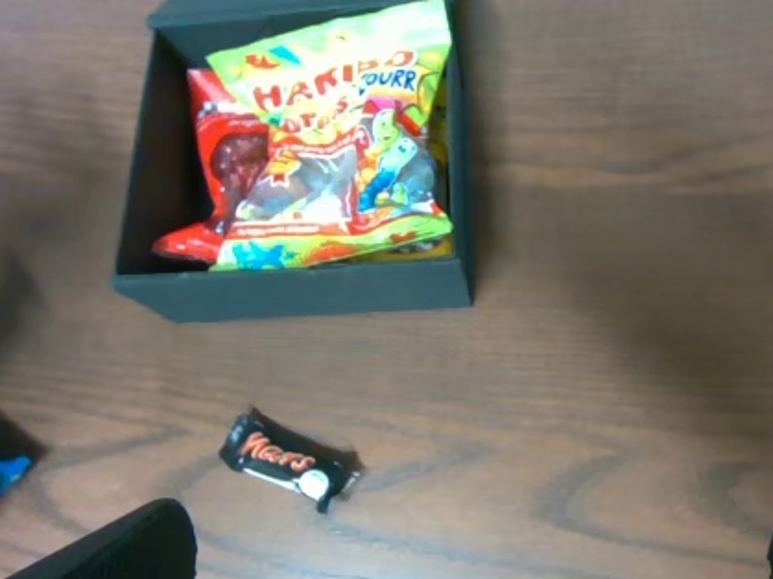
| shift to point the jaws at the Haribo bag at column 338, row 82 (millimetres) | left 84, up 58 |
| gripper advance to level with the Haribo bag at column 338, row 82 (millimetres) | 308 |
